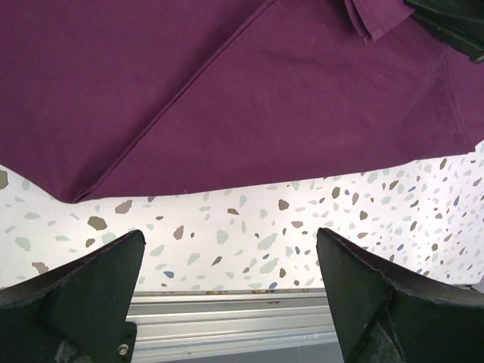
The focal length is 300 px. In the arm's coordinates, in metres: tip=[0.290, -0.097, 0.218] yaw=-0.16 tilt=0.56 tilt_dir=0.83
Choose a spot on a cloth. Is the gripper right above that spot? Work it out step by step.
Cloth: pixel (133, 98)
Spot straight below the gripper: (177, 141)
Error right in the image ≈ -0.041 m
Error up in the image ≈ 0.047 m
Image right, in the arm's axes = (cos(yaw), sin(yaw)) = (cos(-0.16), sin(-0.16)) = (0.987, -0.159)
Image up, in the arm's axes = (-sin(yaw), cos(yaw)) = (0.159, 0.987)
Move = error right * image right + error up * image up = -0.041 * (0.987, -0.159) + 0.047 * (0.159, 0.987) = (-0.033, 0.053) m
New position = tip + move = (0.290, -0.097) + (-0.033, 0.053) = (0.257, -0.044) m
Distance to move = sqrt((-0.033)^2 + 0.053^2) = 0.062 m
Lined up (within 0.02 m)? 0.062 >= 0.02, so no
